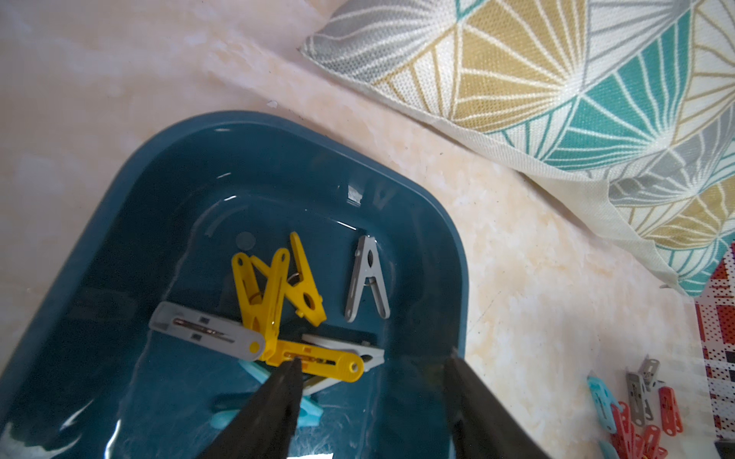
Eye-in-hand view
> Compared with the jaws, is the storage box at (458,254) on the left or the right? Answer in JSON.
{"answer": "right"}
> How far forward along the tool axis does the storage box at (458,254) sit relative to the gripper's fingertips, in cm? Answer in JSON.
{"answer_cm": 6.5}
